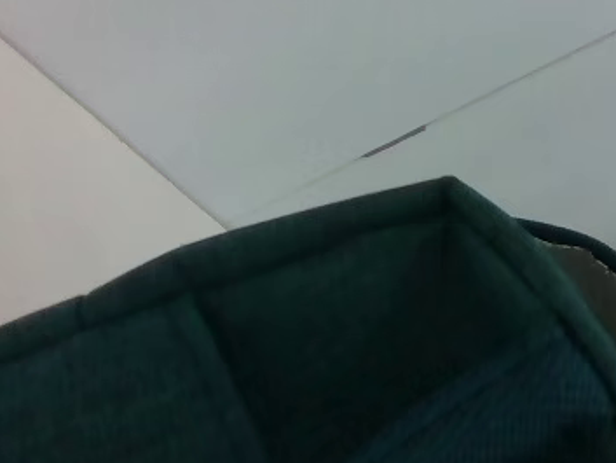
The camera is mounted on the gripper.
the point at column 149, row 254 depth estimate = 55.0 cm
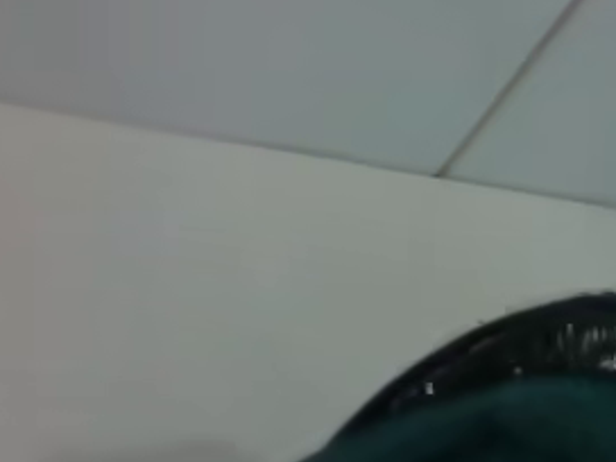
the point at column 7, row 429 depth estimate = 36.2 cm
